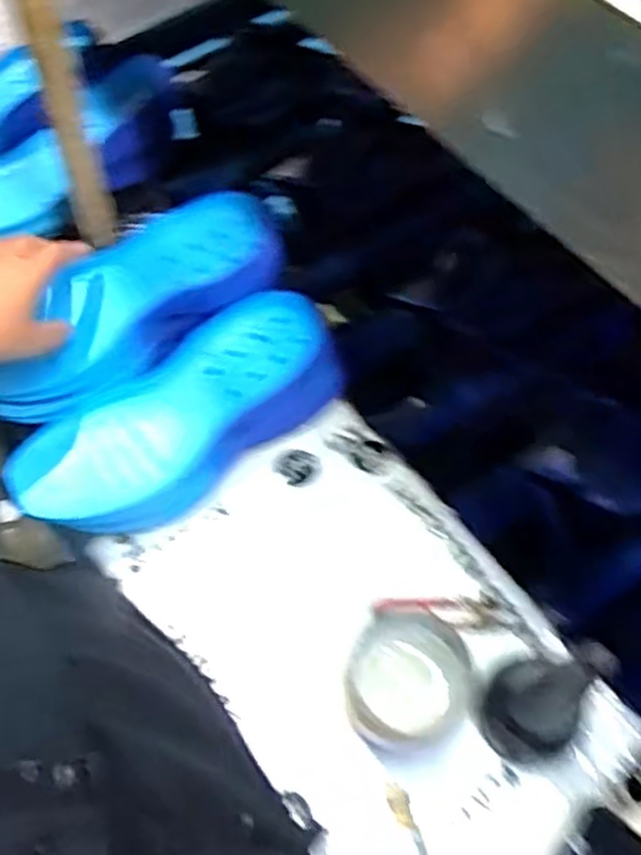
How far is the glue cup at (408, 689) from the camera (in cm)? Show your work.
Edge pixels: (407, 610), (407, 752)
True size ≈ 9.5 cm
Size in the image = 752 − 610 = 142 px
Focal length ≈ 780 px
Distance = focal length × true size ÷ size in the image = 780 × 9.5 ÷ 142 = 52.2 cm
